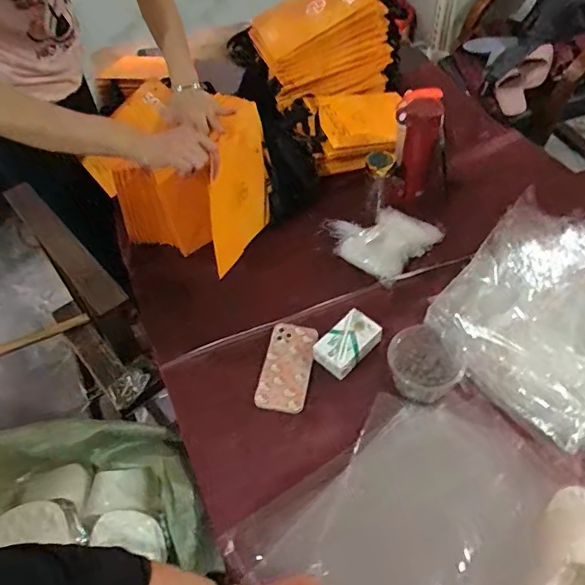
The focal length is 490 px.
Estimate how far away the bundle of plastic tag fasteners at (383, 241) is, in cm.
99.5
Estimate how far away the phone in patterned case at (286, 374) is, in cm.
85.3
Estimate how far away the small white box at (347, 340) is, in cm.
84.7
